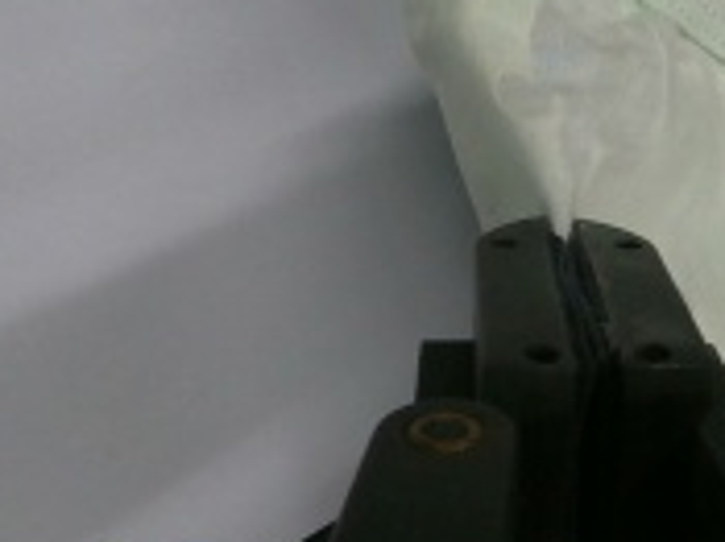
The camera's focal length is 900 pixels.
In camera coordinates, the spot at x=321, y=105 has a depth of 14.3 cm.
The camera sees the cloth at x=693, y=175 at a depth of 14.5 cm.
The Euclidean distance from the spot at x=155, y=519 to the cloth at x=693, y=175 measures 9.8 cm.
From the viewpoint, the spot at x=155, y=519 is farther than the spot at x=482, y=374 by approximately 3.8 cm.
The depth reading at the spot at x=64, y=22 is 13.2 cm.
